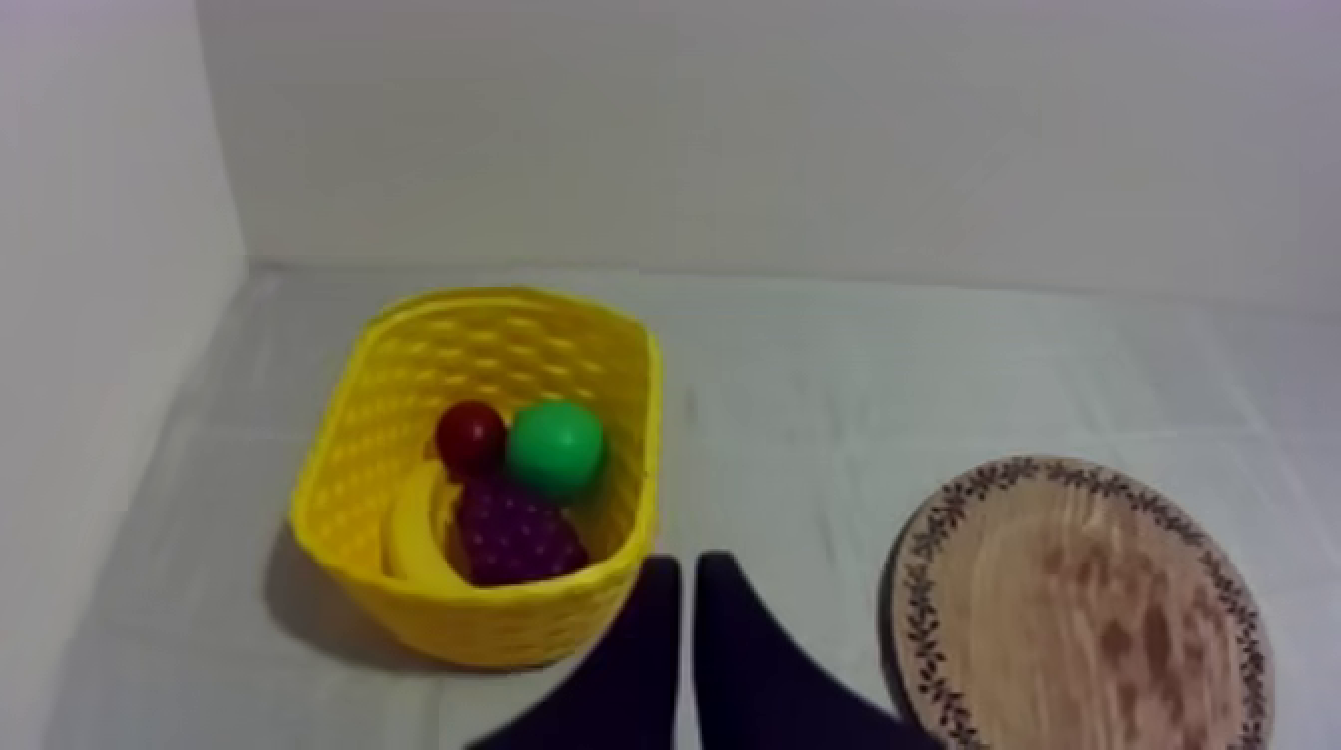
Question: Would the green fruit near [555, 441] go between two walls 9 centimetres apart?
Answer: yes

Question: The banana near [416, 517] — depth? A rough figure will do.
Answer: Estimated at 45 centimetres.

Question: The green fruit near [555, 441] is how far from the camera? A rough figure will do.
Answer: The camera is 47 centimetres from the green fruit near [555, 441].

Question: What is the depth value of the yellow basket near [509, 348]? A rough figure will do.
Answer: Around 51 centimetres.

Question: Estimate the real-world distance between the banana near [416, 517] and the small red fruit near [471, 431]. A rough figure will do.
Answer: 7 centimetres or so.

